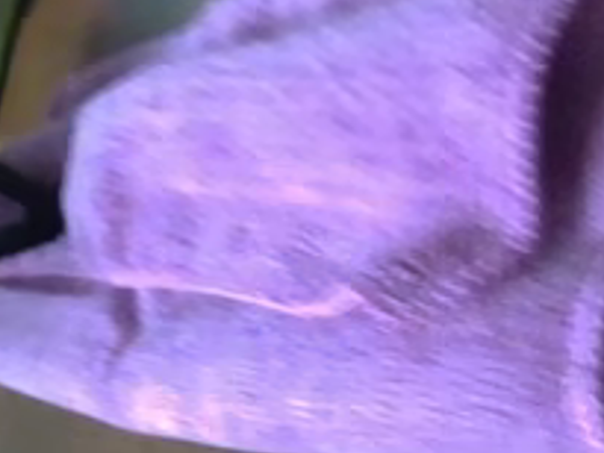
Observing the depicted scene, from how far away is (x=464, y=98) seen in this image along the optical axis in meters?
0.16

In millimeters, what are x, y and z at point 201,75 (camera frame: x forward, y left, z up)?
(229, 24, 36)

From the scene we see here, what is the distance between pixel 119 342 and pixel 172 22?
4.71 inches

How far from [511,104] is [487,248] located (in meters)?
0.02

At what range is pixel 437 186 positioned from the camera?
0.17 meters

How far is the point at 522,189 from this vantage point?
0.15 metres

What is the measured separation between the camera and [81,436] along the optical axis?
30.6 cm

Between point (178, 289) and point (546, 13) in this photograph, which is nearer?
point (546, 13)

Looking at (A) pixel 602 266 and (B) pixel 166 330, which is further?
(B) pixel 166 330

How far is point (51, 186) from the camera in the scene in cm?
33.8

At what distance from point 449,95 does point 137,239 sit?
11.9 cm

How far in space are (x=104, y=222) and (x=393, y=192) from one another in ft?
0.37

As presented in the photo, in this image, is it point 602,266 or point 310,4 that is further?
point 310,4

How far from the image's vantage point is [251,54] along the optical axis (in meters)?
0.22

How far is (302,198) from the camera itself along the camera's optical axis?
203mm

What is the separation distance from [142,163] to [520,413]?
0.450ft

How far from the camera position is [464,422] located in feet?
0.50

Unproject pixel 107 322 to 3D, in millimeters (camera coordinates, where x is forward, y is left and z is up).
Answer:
(268, 55, -27)

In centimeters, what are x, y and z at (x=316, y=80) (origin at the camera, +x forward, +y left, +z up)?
(19.1, -0.3, 2.8)

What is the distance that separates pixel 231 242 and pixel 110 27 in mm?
177

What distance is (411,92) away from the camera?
0.563 ft
